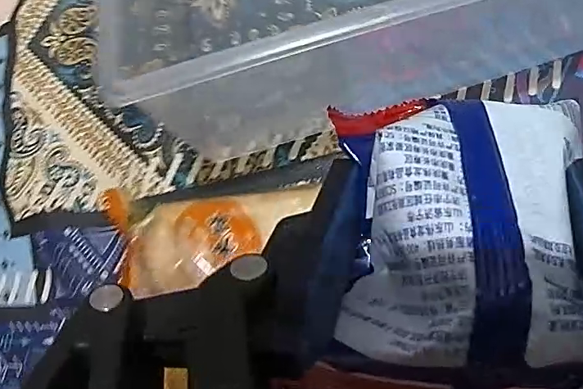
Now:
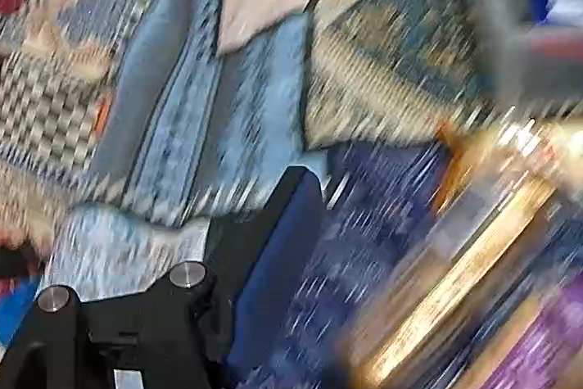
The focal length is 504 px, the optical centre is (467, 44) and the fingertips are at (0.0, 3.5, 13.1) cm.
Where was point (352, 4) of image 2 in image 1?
[53, 6]
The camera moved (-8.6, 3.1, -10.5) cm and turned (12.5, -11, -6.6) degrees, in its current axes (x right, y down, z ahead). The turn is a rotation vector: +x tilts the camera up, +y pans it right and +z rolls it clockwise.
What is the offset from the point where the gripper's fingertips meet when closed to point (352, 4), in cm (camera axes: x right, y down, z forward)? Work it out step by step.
Same point in image 1: (53, 6)
Lens distortion: too large to triangulate
Estimated depth ≈ 32.8 cm
Right of the camera ≈ -7.7 cm
Down from the camera ≈ -2.7 cm
From the fingertips = (right, down, depth) - fingertips = (-7.7, -2.7, 32.8) - (0.0, 3.5, 13.1) = (-7.7, -6.2, 19.7) cm
Would closing now pinch that exact spot? no
